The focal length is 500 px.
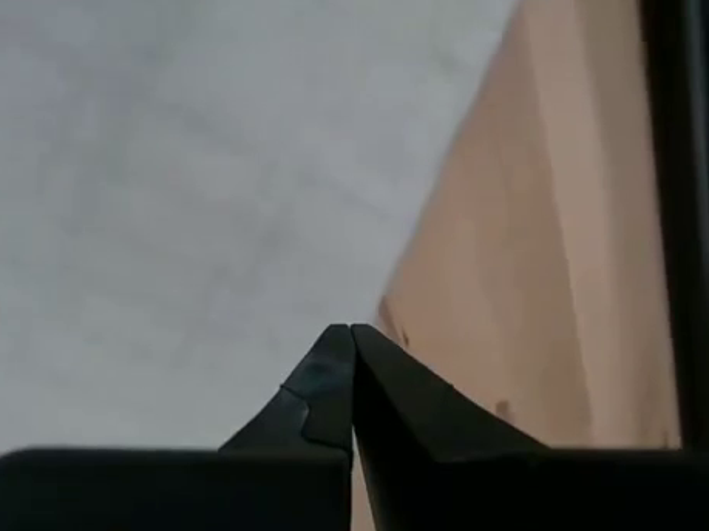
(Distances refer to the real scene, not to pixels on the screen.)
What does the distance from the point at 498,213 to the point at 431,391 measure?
16.8cm

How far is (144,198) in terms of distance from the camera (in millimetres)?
179

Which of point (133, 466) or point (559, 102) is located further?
point (559, 102)

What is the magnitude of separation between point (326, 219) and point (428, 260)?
51 millimetres

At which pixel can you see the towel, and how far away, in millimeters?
[119, 193], 176 millimeters

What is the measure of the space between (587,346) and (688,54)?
0.139 m

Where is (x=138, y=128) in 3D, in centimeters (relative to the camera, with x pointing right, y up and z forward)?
(-7.8, 4.9, 17.3)

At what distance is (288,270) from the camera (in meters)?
0.204

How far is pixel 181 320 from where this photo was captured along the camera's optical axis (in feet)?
0.638

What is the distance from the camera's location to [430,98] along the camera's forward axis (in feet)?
0.675

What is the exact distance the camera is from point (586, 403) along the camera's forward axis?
0.277 metres

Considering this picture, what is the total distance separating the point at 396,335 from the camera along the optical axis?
0.751 ft

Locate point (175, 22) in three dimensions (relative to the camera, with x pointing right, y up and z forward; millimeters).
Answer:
(-63, 85, 168)

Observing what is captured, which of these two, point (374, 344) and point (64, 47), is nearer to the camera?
point (374, 344)

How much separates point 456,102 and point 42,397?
204 mm

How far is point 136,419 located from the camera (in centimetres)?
19.8

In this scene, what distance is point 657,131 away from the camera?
24.4cm

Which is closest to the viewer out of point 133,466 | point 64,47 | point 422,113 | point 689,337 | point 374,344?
point 133,466
